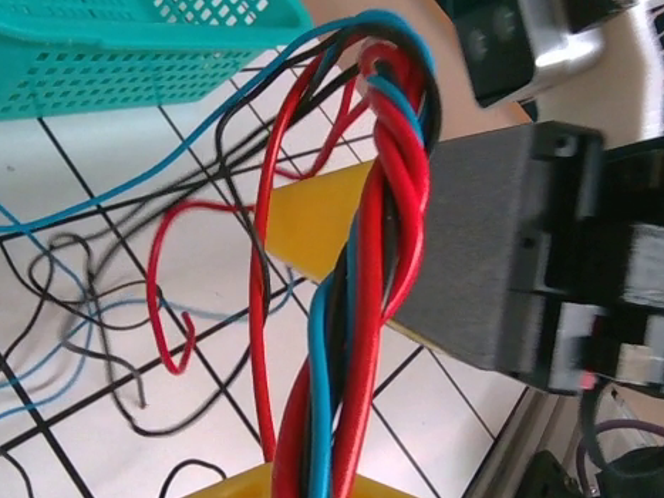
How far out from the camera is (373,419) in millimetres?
394

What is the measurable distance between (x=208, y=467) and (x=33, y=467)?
3.55 inches

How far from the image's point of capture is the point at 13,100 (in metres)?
0.306

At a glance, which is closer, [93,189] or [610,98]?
[610,98]

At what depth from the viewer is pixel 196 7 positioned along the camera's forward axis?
18.01 inches

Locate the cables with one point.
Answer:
[357,356]

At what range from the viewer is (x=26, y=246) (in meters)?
0.296

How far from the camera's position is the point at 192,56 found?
0.364 meters

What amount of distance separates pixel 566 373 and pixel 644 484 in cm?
26.6

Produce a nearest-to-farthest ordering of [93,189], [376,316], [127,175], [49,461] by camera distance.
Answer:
[376,316], [49,461], [93,189], [127,175]

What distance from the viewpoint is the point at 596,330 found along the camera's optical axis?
0.146 metres

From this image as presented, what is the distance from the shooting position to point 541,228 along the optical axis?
0.143 metres

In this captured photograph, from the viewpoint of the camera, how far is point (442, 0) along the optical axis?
652 millimetres

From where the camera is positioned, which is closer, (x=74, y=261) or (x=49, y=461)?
(x=49, y=461)

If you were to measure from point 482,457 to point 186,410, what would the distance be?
0.852ft

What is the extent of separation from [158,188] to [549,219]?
29.6 cm

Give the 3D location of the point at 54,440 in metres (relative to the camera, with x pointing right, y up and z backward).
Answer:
(-0.131, -0.090, -0.251)

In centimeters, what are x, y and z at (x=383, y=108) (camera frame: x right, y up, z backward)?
(0.7, 2.1, -8.6)
